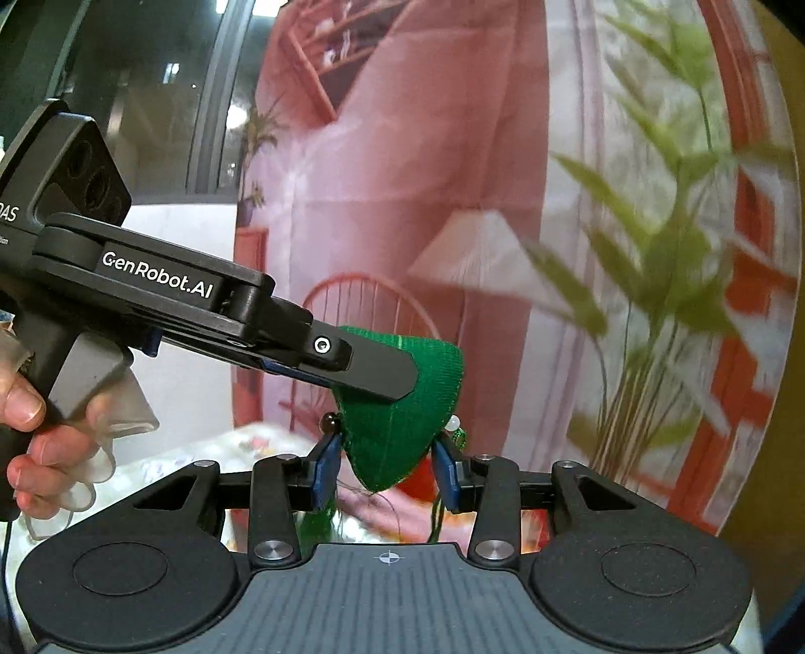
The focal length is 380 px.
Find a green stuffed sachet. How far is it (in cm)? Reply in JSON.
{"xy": [387, 439], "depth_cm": 13.0}
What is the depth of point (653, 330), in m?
0.395
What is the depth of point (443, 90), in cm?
52.8
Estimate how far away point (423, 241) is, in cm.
60.6
